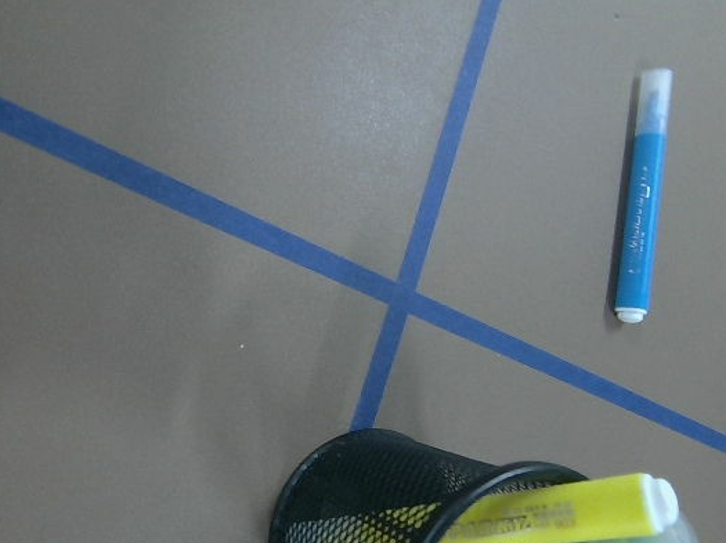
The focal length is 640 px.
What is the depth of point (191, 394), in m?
0.226
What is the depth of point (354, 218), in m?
0.257
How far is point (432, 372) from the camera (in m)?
0.275
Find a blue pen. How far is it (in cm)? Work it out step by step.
Position in the image: (654, 90)
Edge pixels: (630, 323), (659, 69)
Size in pixels = sqrt((659 - 630)^2 + (323 - 69)^2) = 256 px
True size ≈ 13.5 cm
Distance = focal length * true size / size in pixels = 640 * 13.5 / 256 = 33.8 cm
